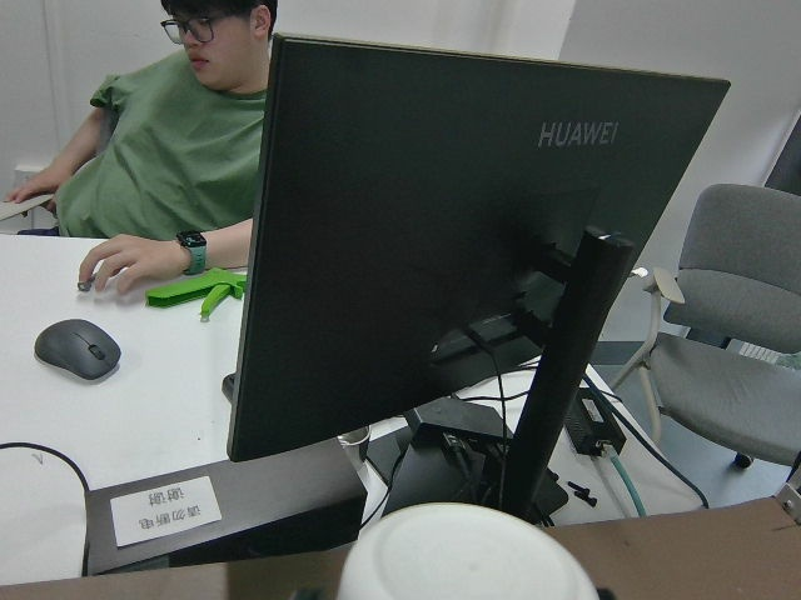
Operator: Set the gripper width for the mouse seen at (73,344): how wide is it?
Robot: Approximately 6.6 cm
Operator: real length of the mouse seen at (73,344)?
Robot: Approximately 9.9 cm
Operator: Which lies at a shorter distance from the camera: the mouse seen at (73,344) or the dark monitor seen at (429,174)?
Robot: The dark monitor
